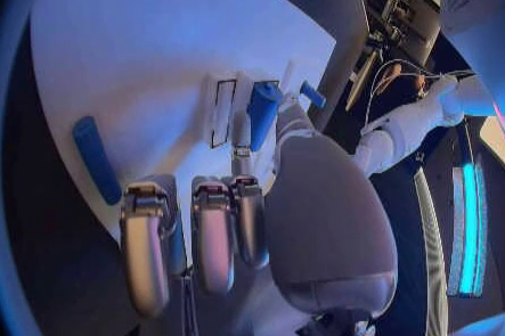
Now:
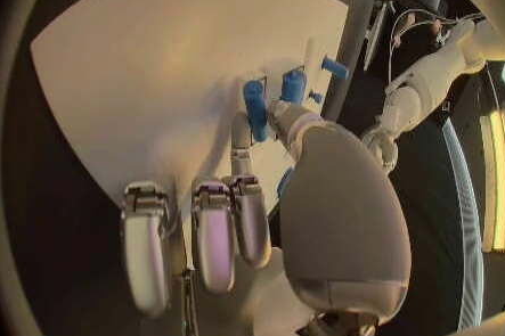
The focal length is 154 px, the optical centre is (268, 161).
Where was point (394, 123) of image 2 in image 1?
[366, 164]
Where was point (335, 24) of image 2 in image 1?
[320, 54]
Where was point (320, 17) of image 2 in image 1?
[306, 42]
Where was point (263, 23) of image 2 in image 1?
[245, 29]
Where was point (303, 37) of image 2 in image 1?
[285, 56]
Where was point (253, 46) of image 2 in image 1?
[231, 48]
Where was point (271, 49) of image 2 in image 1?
[249, 57]
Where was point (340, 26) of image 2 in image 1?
[325, 58]
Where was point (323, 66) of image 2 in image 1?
[301, 91]
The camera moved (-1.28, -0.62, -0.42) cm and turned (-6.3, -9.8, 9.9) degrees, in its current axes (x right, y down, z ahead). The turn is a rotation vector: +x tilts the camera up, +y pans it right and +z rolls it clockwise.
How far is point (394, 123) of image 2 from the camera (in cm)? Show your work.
Match in image 1: (366, 164)
Lens distortion: too large to triangulate
Estimated depth ≈ 30.2 cm
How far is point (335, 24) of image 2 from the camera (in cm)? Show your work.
Match in image 1: (320, 54)
Lens distortion: too large to triangulate
Estimated depth ≈ 20.4 cm
